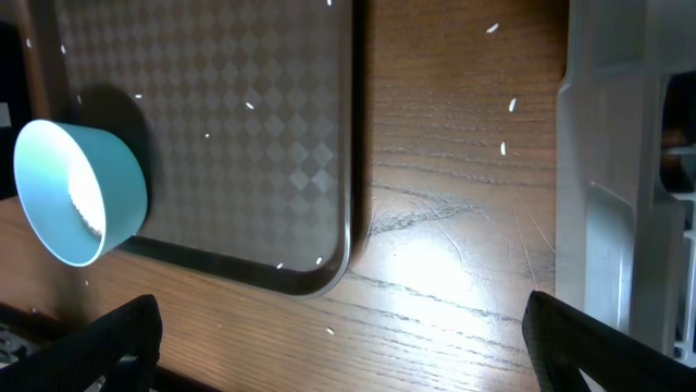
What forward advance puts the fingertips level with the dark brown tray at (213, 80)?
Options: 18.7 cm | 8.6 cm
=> 18.7 cm
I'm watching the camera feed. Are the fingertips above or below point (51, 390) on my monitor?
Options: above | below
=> above
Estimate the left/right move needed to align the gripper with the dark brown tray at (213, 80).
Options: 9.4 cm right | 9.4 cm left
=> 9.4 cm left
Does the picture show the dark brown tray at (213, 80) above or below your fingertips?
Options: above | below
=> above
